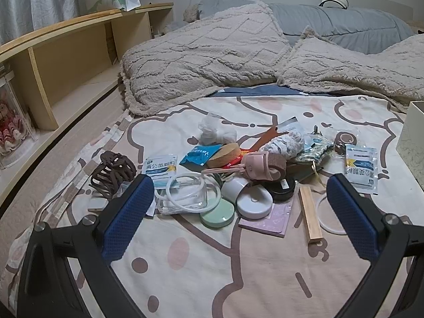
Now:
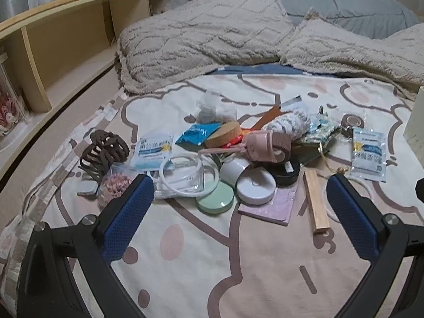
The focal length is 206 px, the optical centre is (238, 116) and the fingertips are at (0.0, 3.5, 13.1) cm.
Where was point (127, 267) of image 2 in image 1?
[137, 275]
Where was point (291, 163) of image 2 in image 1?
[287, 181]
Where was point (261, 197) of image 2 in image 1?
[260, 212]
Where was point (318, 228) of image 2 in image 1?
[312, 238]
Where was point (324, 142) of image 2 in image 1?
[317, 160]
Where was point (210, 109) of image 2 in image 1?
[211, 131]
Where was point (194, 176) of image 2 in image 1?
[198, 193]
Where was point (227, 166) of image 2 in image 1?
[227, 185]
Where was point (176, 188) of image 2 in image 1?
[182, 205]
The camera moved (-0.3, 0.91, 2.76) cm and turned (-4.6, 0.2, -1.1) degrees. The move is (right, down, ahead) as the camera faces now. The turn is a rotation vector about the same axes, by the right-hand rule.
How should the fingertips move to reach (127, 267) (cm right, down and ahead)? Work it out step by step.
Match in image 1: (137, 275)
Lens distortion: too large to triangulate
Estimated depth ≈ 15.9 cm
Right of the camera ≈ -12.4 cm
Down from the camera ≈ 16.8 cm
From the fingertips = (right, down, depth) - fingertips = (-12.4, 16.8, 15.9) - (0.0, 3.5, 13.1) = (-12.4, 13.3, 2.8) cm
Between the fingers? no
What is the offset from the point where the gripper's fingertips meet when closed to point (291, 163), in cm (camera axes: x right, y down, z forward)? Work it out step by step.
Match in image 1: (287, 181)
Lens distortion: small
With the camera's turn undone = (287, 181) rotated by (4.6, -0.2, 1.1) degrees = (284, 164)
Disparity in x = 284 - 291 = -7 px, too small to triangulate
Estimated depth ≈ 28.3 cm
Right of the camera ≈ 7.6 cm
Down from the camera ≈ 6.7 cm
From the fingertips = (right, down, depth) - fingertips = (7.6, 6.7, 28.3) - (0.0, 3.5, 13.1) = (7.6, 3.2, 15.2) cm
Between the fingers? no
